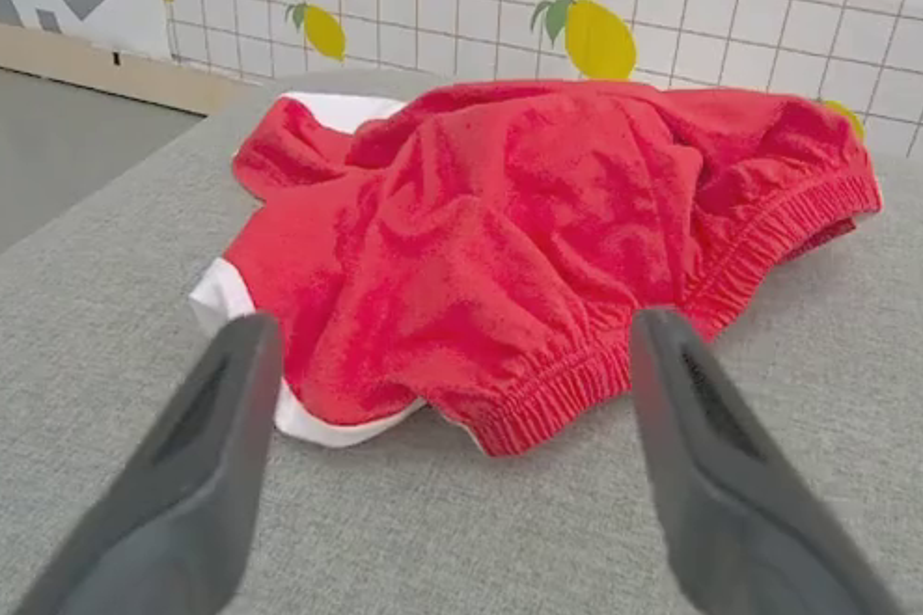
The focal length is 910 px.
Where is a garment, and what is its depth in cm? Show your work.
Location: (485, 218)
Edges: (209, 268), (769, 268)
Apparent size = 769 − 209 = 560 px
Actual size ≈ 17.8 cm
Distance from the camera = focal length × actual size / apparent size = 910 × 17.8 / 560 = 28.9 cm
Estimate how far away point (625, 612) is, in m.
0.230
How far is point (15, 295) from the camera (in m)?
0.358
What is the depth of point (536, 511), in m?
0.254
